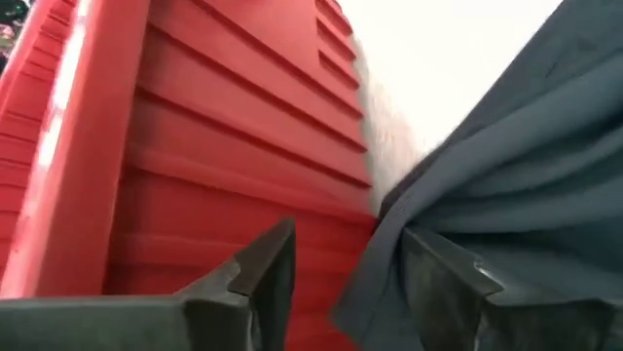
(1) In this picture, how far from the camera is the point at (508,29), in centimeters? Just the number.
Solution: 19.6
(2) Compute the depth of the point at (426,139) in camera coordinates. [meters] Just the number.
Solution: 0.216
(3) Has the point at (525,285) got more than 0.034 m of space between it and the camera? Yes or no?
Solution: yes
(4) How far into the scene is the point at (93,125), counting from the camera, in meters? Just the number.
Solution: 0.080
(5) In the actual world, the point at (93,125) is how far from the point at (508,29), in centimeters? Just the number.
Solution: 22.7
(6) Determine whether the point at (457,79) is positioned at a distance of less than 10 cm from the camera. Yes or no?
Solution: no
